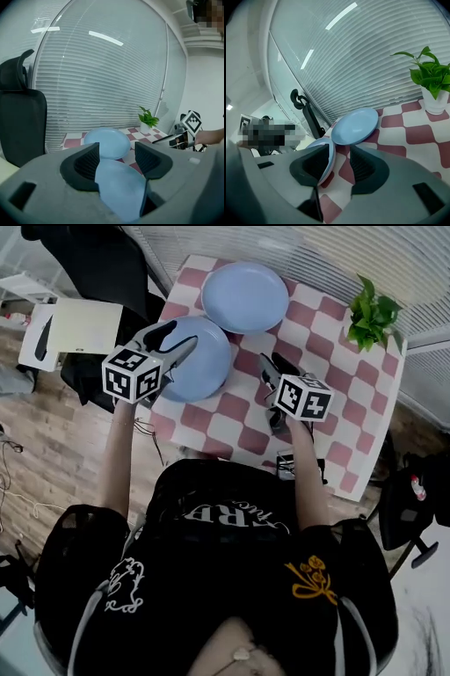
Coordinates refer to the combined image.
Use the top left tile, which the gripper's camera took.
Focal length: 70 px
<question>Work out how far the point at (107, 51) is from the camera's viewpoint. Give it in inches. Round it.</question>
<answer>13 in.</answer>
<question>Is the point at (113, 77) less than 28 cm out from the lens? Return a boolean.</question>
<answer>False</answer>
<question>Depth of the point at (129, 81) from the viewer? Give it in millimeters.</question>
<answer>451 mm.</answer>
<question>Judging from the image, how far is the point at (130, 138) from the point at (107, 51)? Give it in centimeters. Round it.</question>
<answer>60 cm.</answer>
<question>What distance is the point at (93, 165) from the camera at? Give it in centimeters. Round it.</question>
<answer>7 cm.</answer>
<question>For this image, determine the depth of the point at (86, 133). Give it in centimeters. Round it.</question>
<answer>42 cm.</answer>
